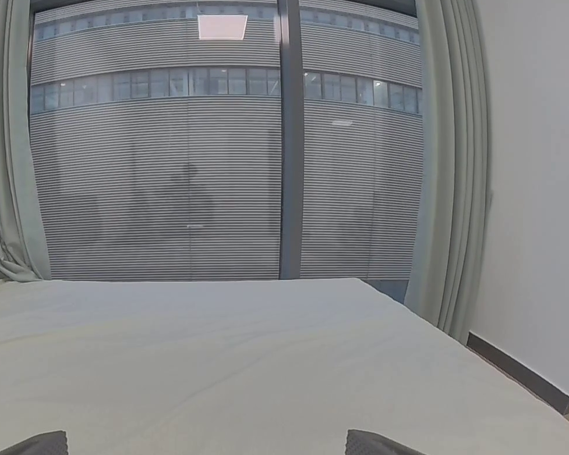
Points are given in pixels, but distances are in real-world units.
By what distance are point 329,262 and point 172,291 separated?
0.82m

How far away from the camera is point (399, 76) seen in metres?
1.66

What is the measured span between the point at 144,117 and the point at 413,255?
1601mm

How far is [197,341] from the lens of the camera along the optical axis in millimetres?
752

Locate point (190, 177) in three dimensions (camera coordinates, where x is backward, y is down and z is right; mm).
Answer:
(-1517, -269, -471)

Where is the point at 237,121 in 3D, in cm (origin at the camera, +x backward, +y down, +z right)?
(-155.8, -55.6, -22.4)

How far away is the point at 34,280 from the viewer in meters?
1.16

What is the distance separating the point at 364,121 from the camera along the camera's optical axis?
1620mm

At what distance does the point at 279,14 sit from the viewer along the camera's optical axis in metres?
1.56

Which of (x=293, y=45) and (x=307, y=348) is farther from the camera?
(x=293, y=45)

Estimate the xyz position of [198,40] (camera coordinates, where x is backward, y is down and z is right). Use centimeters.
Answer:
(-147.3, -101.2, -39.7)

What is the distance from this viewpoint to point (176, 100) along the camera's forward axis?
1467mm

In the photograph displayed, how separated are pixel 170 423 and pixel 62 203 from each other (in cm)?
141.5

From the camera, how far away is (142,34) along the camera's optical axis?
138.8cm

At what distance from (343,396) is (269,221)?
3.792ft

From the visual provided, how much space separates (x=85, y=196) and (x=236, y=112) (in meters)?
0.91

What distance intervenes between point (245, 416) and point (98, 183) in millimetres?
1403

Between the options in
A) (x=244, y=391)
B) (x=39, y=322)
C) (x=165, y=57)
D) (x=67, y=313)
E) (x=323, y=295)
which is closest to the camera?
(x=244, y=391)

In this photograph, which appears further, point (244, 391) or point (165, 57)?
point (165, 57)

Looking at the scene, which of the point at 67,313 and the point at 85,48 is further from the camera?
the point at 85,48

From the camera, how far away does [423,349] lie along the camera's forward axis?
0.80 m

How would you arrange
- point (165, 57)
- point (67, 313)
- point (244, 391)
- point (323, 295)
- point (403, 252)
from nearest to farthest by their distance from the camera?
point (244, 391), point (67, 313), point (323, 295), point (165, 57), point (403, 252)

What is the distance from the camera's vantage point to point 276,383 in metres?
0.60
